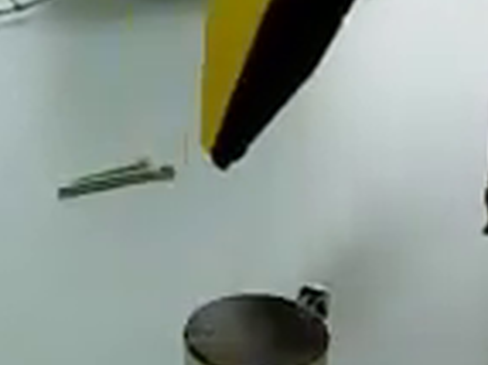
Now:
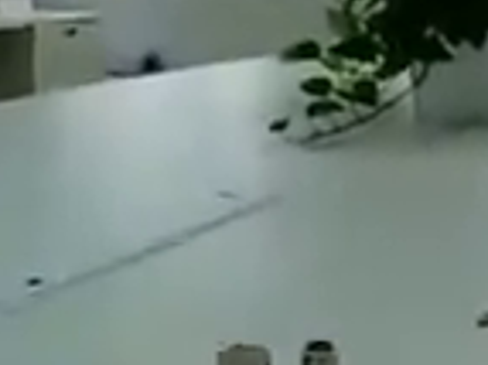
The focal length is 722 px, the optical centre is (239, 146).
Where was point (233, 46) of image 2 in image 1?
out of view
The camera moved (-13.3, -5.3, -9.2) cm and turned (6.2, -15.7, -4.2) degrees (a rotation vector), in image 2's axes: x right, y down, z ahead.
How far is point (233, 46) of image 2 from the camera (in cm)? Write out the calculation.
Match in image 1: out of view, so can't triangulate
Depth ~ 347.9 cm
